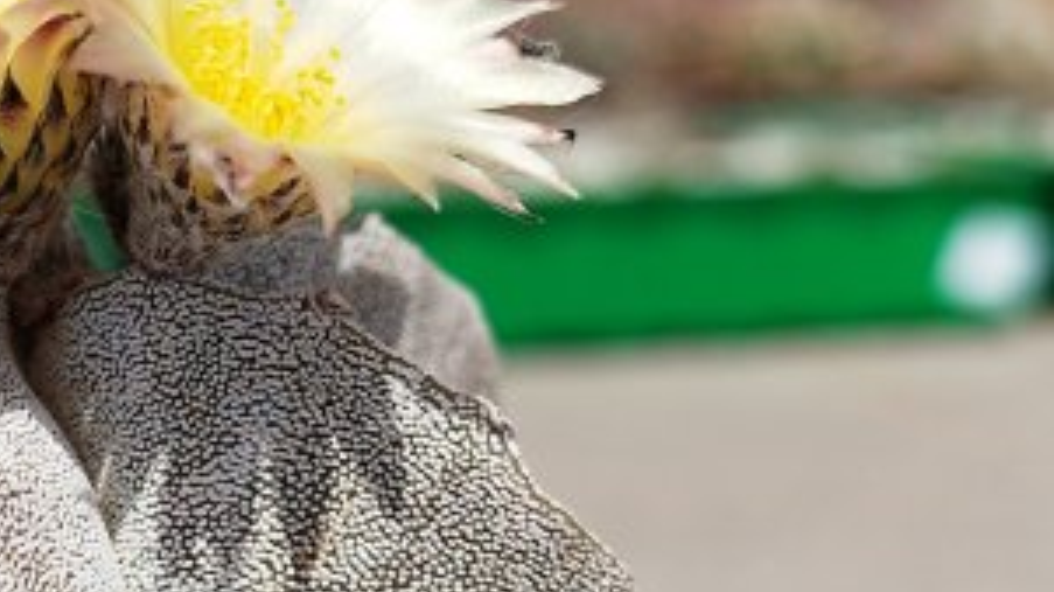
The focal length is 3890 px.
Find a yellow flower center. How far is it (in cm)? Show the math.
Location: (253, 68)
Edges: (180, 15), (330, 120)
Apparent size = √((330 − 180)² + (120 − 15)²) = 183 px
True size ≈ 1.5 cm
Depth = focal length × true size / apparent size = 3890 × 1.5 / 183 = 31.9 cm
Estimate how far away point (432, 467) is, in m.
0.312
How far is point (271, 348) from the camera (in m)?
0.316
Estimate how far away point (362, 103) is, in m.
0.308
